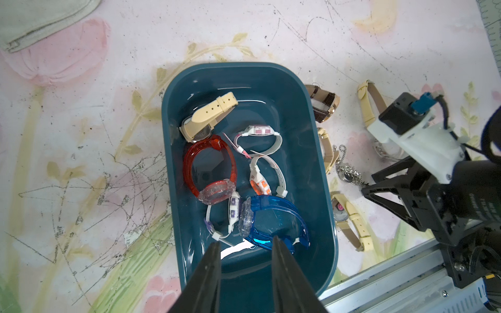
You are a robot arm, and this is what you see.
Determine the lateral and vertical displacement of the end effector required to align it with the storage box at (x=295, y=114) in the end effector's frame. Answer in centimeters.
Right: 6.3 cm and up: 2.7 cm.
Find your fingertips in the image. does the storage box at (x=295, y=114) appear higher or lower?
Higher.
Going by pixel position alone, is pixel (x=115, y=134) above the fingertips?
Yes.
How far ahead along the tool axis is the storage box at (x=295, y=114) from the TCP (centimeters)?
16.2 cm.
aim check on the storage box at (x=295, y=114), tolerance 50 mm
No.
